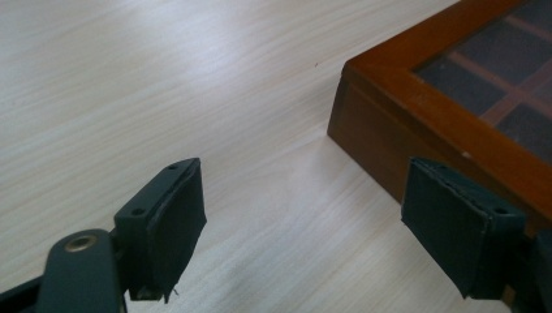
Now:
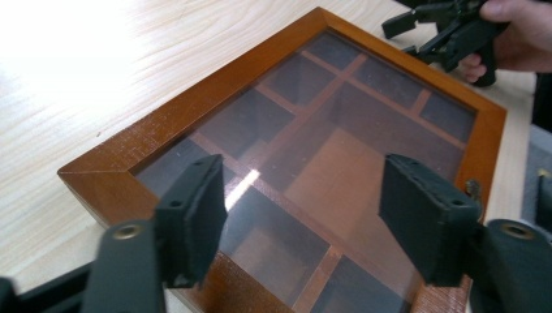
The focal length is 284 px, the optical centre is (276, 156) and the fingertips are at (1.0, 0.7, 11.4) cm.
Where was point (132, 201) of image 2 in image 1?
[420, 92]
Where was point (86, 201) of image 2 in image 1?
[381, 88]
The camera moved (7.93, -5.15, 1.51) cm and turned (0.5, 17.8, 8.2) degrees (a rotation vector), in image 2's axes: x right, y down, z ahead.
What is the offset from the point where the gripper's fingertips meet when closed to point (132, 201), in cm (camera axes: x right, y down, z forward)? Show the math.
In image 1: (420, 92)
Lens distortion: small
Without the rotation = (420, 92) rotated by (-0.5, -17.8, -8.2) degrees = (312, 88)
Disparity in x = 312 - 132 = 180 px
Pixels from centre = 312 - 276 = 36 px
Depth = (focal length * move right - pixels from centre * move ahead) / disparity = (284 * 7.93 - 36 * 1.51) / 180 = (2252.12 - 54.36) / 180 = 2197.76 / 180 = 12.2 cm
Right of the camera = (x - centre x) * depth / focal length = (132 - 276) * 12.2 / 284 = -6.2 cm
Down from the camera = (y - centre y) * depth / focal length = (201 - 156) * 12.2 / 284 = 1.9 cm
Offset = (right, down, depth) - fingertips = (-6.2, 1.9, 12.2) - (1.0, 0.7, 11.4) = (-7.2, 1.2, 0.8) cm
Between the fingers? no
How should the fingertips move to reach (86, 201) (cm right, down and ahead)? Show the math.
In image 1: (381, 88)
Lens distortion: small
Without the rotation = (381, 88) rotated by (-0.5, -17.8, -8.2) degrees = (279, 87)
Disparity in x = 279 - 86 = 193 px
Pixels from centre = 279 - 276 = 3 px
Depth = (focal length * move right - pixels from centre * move ahead) / disparity = (284 * 7.93 - 3 * 1.51) / 193 = (2252.12 - 4.53) / 193 = 2247.59 / 193 = 11.6 cm
Right of the camera = (x - centre x) * depth / focal length = (86 - 276) * 11.6 / 284 = -7.8 cm
Down from the camera = (y - centre y) * depth / focal length = (201 - 156) * 11.6 / 284 = 1.8 cm
Offset = (right, down, depth) - fingertips = (-7.8, 1.8, 11.6) - (1.0, 0.7, 11.4) = (-8.8, 1.1, 0.2) cm
Between the fingers? no
